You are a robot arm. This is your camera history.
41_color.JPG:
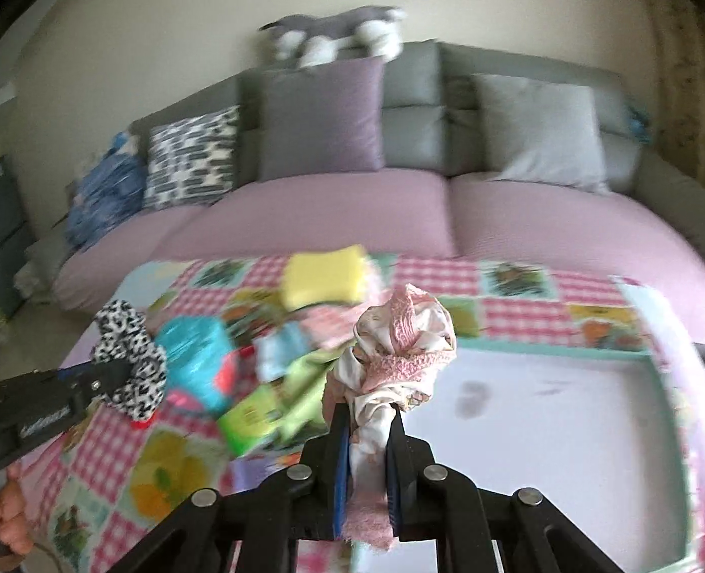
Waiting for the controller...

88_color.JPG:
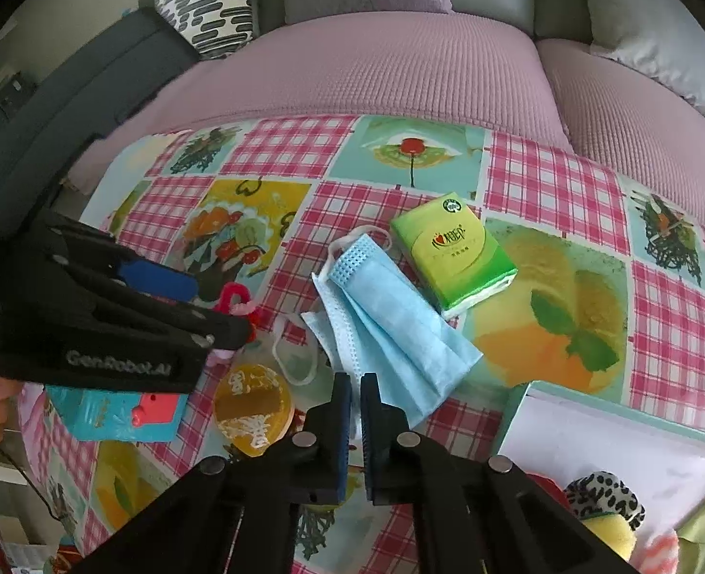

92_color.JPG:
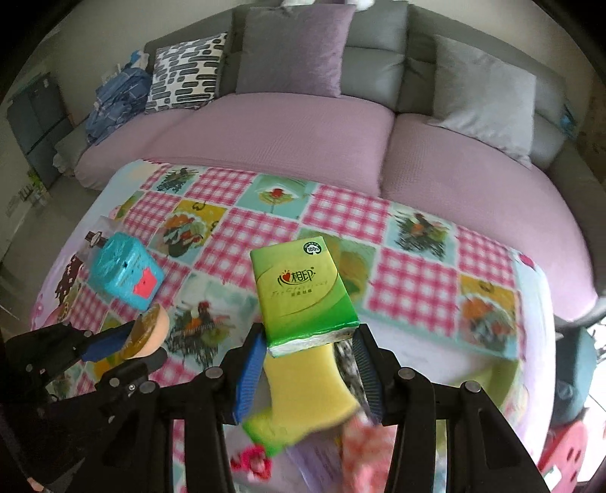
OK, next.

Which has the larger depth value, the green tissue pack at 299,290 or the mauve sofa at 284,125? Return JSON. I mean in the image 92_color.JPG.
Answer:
{"result": "mauve sofa"}
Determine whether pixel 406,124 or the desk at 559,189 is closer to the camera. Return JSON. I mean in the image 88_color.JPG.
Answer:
{"result": "desk at 559,189"}
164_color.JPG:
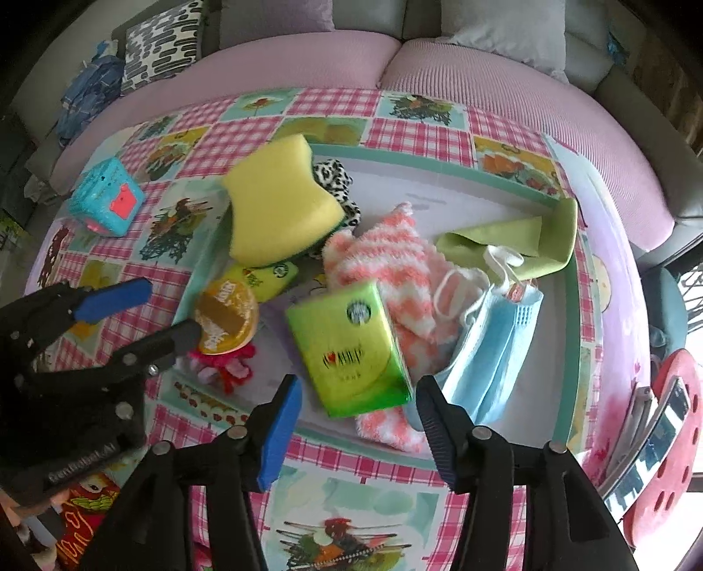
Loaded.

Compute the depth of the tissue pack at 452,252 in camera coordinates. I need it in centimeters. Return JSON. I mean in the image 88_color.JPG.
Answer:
{"result_cm": 14.9}
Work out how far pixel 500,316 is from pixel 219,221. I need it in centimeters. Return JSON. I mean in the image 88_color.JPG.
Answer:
{"result_cm": 22.7}
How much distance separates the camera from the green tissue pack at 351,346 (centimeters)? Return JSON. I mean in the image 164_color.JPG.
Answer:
{"result_cm": 12.5}
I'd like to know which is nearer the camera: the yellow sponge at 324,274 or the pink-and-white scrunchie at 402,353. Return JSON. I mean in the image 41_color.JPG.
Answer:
{"result": "pink-and-white scrunchie"}
